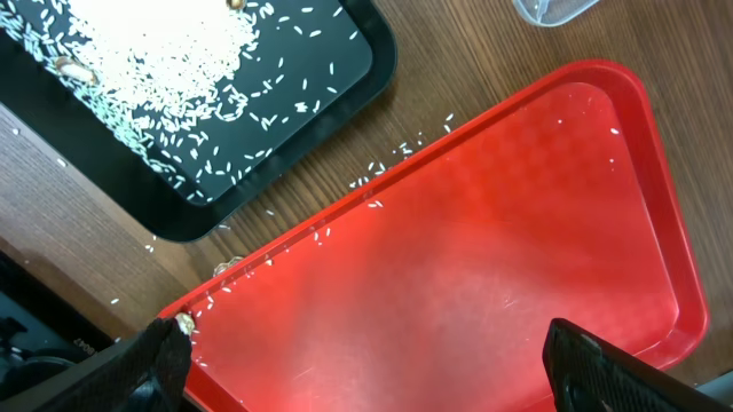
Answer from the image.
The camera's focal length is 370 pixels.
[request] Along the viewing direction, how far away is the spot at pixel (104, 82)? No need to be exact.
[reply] 0.23 m
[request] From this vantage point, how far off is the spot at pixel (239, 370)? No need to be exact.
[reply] 0.32 m
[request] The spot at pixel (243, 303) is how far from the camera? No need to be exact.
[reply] 0.30 m
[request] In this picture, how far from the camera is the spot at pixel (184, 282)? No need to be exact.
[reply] 0.29 m
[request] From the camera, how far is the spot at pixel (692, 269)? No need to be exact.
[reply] 0.30 m
